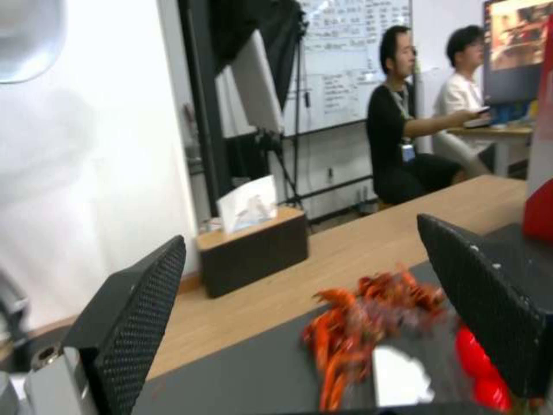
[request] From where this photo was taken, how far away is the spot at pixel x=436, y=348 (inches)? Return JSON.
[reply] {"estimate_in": 12.5}
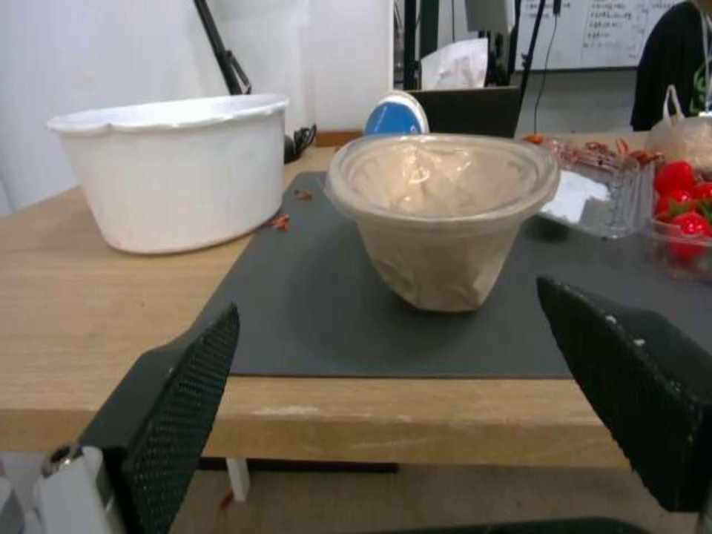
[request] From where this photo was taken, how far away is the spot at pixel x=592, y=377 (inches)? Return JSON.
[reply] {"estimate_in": 3.6}
